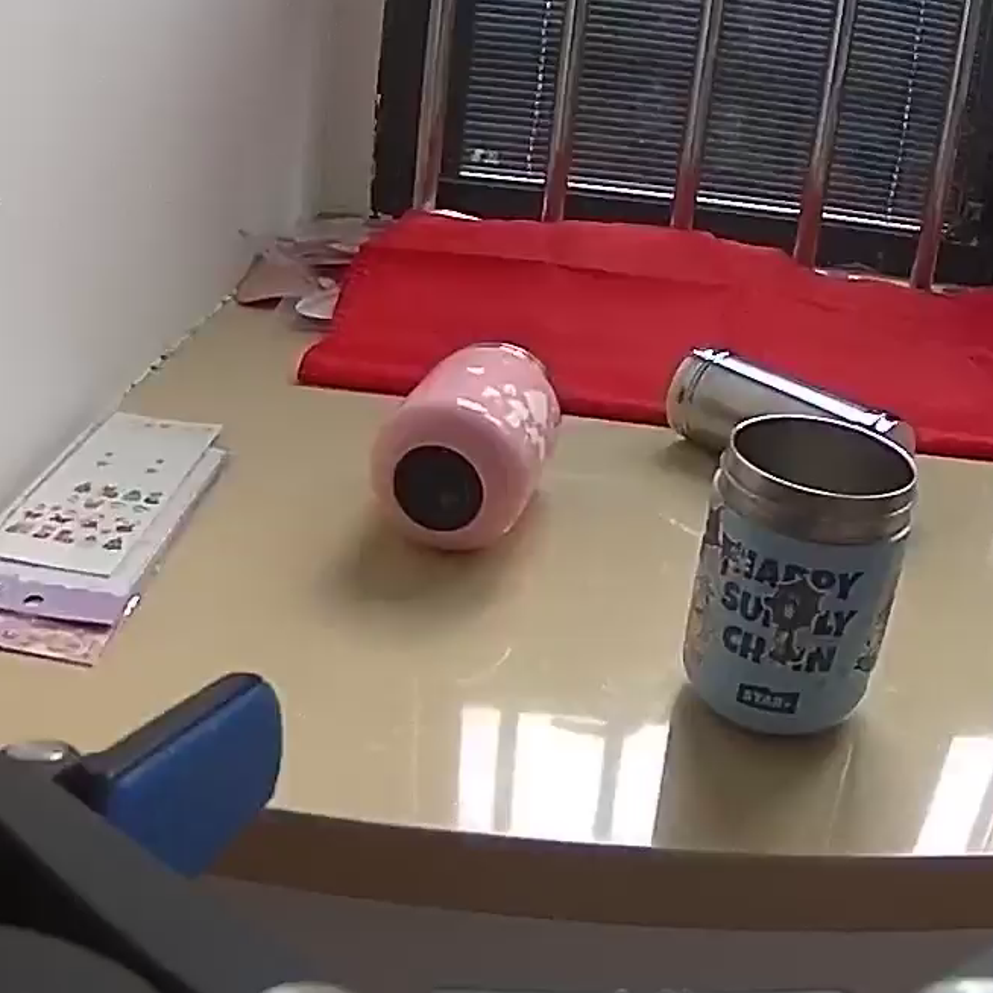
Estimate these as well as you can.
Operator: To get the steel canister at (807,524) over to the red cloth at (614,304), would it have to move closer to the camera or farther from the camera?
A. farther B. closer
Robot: A
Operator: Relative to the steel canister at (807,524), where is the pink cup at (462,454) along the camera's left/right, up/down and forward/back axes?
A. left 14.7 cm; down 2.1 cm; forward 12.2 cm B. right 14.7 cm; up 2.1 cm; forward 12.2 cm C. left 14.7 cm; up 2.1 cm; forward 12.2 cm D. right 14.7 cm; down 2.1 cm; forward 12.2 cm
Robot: C
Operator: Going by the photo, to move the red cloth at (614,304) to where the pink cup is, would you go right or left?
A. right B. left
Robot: B
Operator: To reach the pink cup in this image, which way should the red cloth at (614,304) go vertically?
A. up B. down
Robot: B
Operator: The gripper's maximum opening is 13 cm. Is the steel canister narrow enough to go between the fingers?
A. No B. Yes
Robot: B
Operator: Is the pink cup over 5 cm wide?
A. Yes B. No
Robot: A
